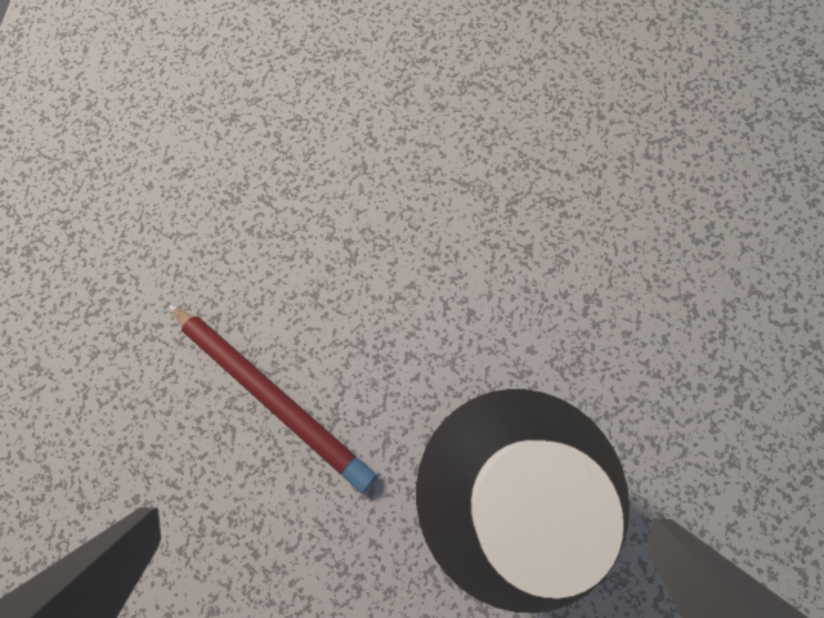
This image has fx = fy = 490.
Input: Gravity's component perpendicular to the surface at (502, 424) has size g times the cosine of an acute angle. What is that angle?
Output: 56°
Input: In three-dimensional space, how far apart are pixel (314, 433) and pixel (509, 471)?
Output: 0.130m
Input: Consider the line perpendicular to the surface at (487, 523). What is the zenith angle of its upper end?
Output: 0°
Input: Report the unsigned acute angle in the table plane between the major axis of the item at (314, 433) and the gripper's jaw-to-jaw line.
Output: 38°
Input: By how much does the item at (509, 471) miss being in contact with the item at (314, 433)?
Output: 0.021m
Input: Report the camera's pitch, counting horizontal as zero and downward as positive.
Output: 75°
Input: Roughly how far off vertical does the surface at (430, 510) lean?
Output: 34°
